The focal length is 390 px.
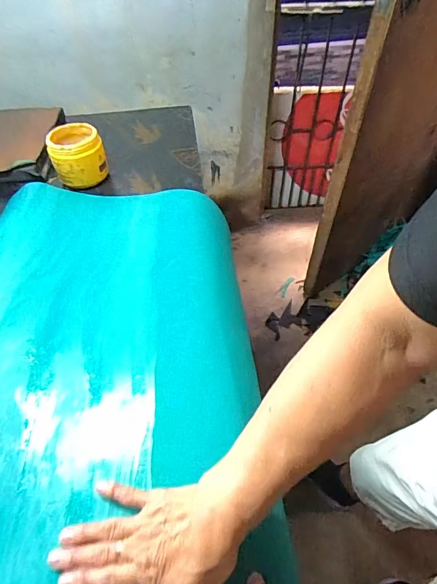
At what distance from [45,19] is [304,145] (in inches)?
40.17

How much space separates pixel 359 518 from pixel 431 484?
0.65 m

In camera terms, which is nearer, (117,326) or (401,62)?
(117,326)

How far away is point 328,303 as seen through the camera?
55.73 inches

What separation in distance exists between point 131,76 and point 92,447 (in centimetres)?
124.5

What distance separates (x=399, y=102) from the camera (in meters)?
1.05

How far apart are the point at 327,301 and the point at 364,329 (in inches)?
46.63

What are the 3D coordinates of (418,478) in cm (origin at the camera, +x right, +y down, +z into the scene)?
(26.3, 24.5, 50.8)

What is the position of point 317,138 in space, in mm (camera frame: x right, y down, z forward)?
(413, -640, 1607)

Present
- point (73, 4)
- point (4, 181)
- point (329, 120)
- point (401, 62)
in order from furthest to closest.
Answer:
point (329, 120) > point (73, 4) > point (401, 62) > point (4, 181)

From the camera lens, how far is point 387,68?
36.58 inches

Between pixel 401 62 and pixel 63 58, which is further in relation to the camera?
pixel 63 58

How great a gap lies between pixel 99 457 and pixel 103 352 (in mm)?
131

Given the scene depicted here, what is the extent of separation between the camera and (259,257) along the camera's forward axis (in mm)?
1620

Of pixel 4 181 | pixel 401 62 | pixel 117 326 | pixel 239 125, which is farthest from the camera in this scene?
pixel 239 125

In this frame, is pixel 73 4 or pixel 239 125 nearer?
pixel 73 4

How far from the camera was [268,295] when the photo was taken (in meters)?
1.48

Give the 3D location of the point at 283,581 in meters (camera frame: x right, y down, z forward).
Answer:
(0.159, 0.704, 0.940)

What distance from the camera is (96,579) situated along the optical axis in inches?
13.17

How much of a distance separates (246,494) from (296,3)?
1408 mm

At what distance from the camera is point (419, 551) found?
96.4cm

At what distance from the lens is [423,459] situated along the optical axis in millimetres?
506

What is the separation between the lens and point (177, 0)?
1.16 meters
